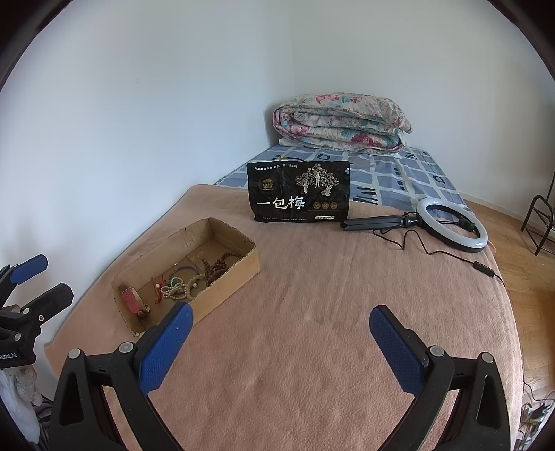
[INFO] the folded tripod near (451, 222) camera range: 477 millimetres
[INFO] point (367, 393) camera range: 211 millimetres
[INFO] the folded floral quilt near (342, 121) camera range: 954 millimetres
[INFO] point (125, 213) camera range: 474 millimetres
